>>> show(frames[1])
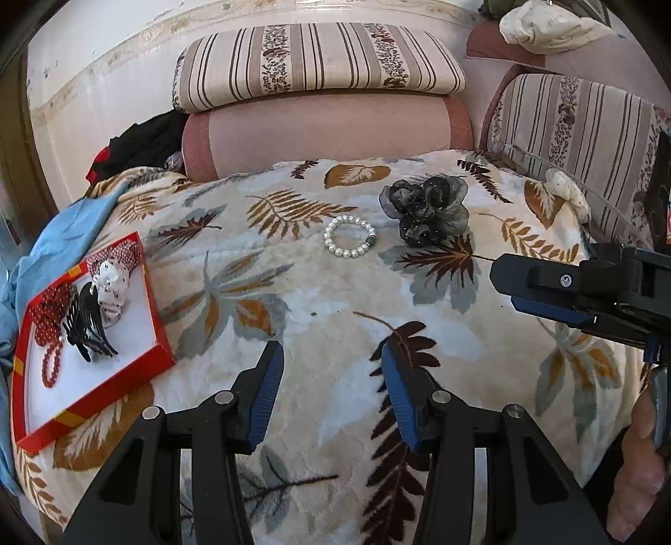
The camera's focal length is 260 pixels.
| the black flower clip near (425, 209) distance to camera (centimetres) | 26 |
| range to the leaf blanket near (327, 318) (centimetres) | 23 |
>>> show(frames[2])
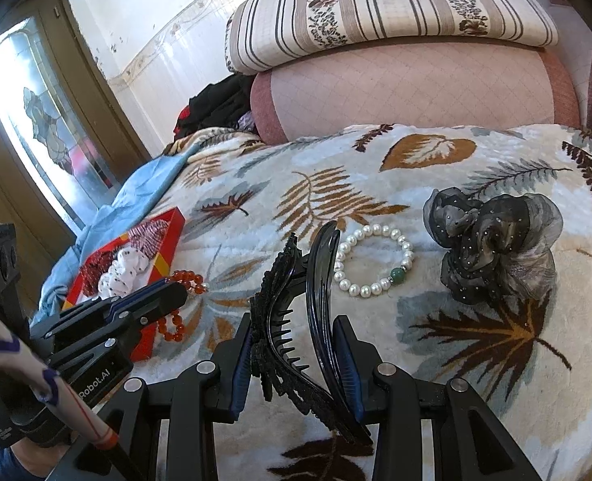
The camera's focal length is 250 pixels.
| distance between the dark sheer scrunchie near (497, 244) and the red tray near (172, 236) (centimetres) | 38 |
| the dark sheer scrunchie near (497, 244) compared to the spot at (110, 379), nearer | spot at (110, 379) |
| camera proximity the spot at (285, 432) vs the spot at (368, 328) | spot at (285, 432) |
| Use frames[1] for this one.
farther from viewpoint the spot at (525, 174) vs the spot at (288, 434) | spot at (525, 174) |
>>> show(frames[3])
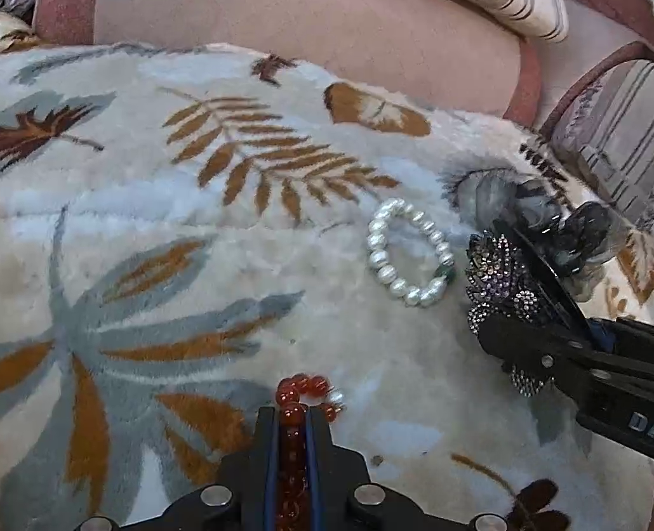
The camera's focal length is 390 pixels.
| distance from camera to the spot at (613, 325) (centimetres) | 16 |
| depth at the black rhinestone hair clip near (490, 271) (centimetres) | 18 |
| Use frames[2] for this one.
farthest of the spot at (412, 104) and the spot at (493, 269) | spot at (412, 104) |
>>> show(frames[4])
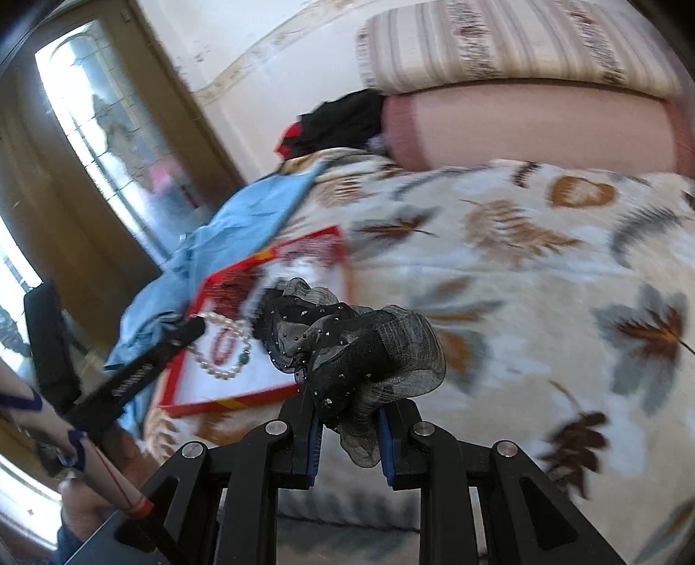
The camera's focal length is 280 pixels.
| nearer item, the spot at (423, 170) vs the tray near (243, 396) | tray near (243, 396) |
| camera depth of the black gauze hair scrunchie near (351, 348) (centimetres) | 9 |
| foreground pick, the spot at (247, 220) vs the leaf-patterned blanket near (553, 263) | leaf-patterned blanket near (553, 263) |
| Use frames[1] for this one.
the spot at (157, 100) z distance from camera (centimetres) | 58 |
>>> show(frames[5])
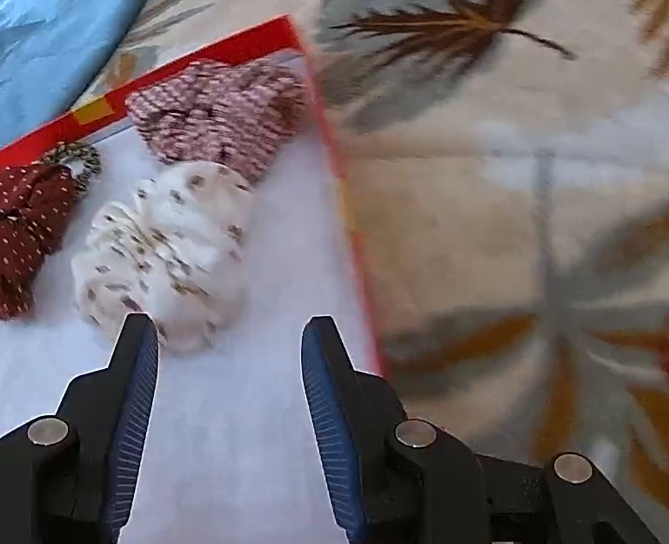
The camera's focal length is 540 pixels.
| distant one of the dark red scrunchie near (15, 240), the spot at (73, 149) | spot at (73, 149) |
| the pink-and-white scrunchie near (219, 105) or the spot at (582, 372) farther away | pink-and-white scrunchie near (219, 105) |
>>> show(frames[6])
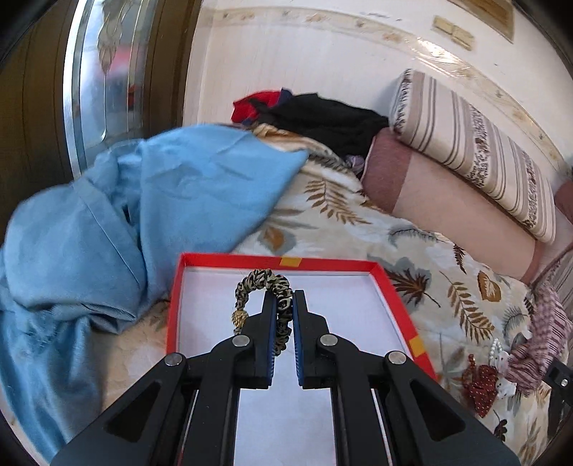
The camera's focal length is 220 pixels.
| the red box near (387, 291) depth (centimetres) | 28 |
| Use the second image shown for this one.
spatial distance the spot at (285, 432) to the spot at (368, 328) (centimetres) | 9 |
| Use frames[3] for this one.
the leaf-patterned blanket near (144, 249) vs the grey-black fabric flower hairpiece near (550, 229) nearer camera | leaf-patterned blanket |
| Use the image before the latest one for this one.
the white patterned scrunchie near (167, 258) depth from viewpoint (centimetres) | 20 |
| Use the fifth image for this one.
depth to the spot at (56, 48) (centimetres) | 40 |
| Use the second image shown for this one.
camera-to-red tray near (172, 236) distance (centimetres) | 34 |
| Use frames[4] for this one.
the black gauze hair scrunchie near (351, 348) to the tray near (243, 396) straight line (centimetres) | 20 |
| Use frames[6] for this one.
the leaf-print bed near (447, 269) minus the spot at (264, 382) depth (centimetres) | 32 |
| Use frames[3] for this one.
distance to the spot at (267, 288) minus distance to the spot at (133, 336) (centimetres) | 4 |
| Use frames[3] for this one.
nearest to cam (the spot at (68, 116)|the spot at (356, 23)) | spot at (68, 116) |
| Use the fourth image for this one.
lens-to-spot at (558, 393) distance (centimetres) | 16 |
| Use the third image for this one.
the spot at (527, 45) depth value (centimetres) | 56 |
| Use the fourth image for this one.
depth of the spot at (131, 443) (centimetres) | 12 |
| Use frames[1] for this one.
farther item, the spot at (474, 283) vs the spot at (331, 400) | spot at (474, 283) |
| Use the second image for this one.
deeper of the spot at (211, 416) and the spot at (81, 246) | spot at (81, 246) |
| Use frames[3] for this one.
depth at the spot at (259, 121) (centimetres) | 27 |
